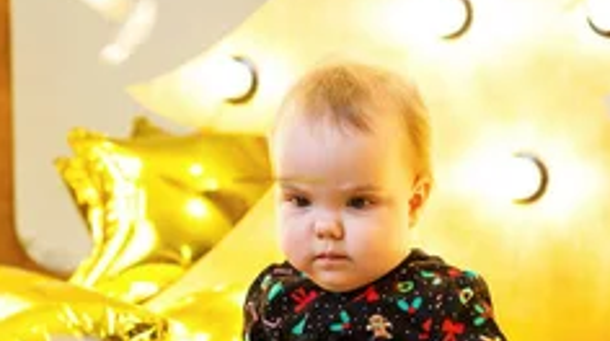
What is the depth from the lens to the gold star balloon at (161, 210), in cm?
259.8
